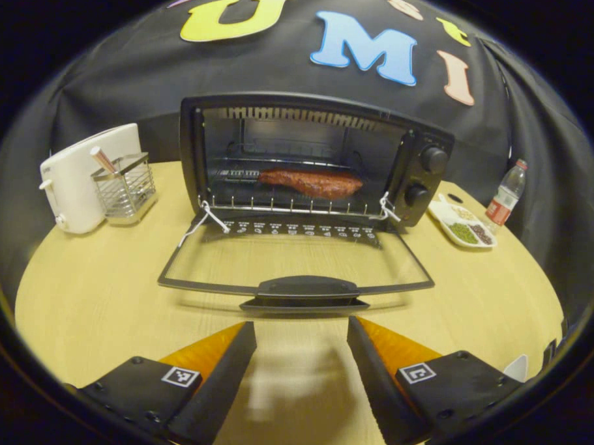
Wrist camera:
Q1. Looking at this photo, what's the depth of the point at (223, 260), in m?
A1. 0.232 metres

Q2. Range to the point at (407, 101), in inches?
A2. 19.5 inches

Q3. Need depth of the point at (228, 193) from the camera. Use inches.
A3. 11.3 inches

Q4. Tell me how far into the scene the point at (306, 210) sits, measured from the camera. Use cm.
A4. 28.7 centimetres

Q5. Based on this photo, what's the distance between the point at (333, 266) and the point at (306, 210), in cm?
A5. 9.5 centimetres

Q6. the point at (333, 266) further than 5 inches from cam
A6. Yes

